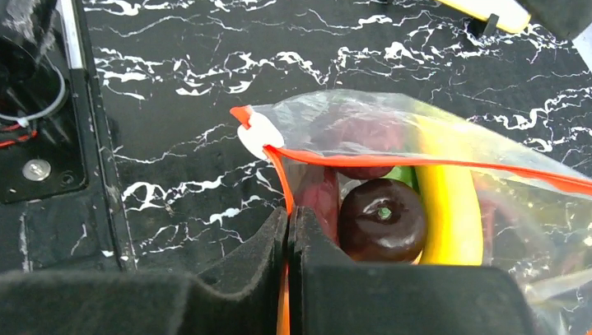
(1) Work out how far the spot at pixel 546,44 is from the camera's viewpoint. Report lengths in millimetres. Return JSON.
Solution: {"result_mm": 553}
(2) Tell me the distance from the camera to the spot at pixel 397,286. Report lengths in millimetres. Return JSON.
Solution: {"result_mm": 32}
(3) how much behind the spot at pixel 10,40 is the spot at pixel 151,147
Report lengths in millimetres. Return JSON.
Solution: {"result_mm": 120}
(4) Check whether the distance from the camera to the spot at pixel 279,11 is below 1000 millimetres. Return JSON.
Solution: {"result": true}
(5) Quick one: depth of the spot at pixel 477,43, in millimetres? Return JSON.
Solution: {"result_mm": 513}
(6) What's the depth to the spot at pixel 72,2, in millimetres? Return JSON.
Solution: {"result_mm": 386}
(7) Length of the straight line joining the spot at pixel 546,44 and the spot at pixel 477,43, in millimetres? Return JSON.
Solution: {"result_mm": 140}
